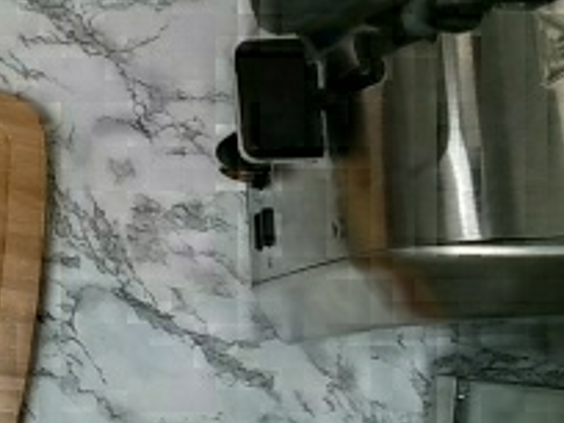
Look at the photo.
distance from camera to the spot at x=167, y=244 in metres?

0.401

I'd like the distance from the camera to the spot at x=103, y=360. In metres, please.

0.386

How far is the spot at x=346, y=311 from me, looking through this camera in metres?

0.287

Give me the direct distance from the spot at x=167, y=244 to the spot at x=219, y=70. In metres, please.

0.090

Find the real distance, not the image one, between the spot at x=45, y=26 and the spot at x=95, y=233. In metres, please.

0.104

